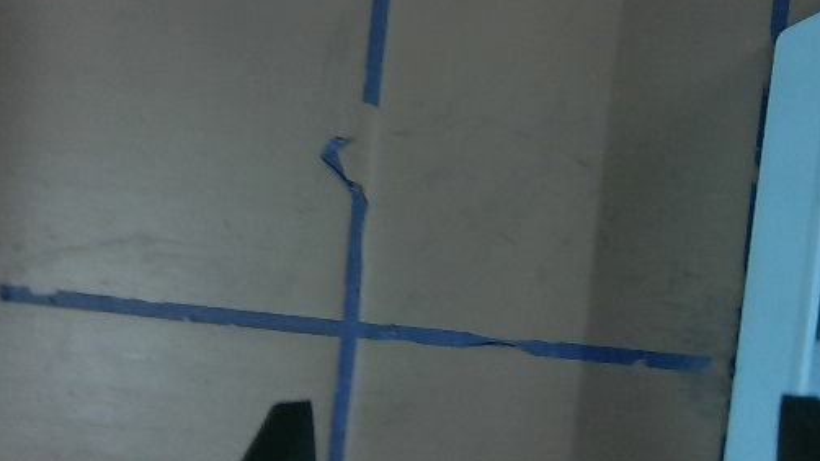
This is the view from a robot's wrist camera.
How far is the bin at (760, 290) in front of your fingers, counting only the direction they point?
a) 15 centimeters
b) 27 centimeters
c) 8 centimeters
d) 48 centimeters
-> b)
How far do I shift left or right to line up with the bin at (760, 290)?
a) left 14 centimeters
b) right 14 centimeters
-> b)
